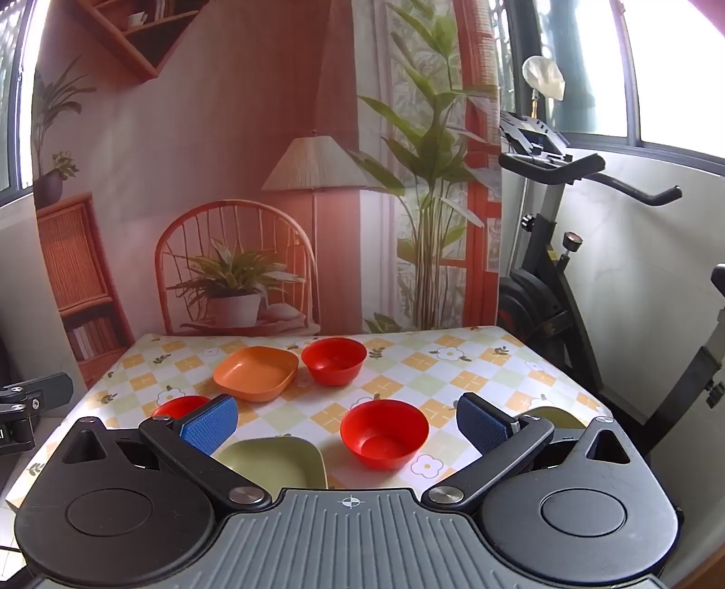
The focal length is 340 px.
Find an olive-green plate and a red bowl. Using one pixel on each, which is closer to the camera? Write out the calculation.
Olive-green plate: pixel (285, 461), depth ≈ 42.9 cm
Red bowl: pixel (384, 432), depth ≈ 47.9 cm
Depths: 42.9 < 47.9
Answer: olive-green plate
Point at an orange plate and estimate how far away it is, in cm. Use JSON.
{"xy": [258, 373], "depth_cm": 63.6}
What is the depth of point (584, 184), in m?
0.873
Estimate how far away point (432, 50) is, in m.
0.630
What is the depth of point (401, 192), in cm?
78.1
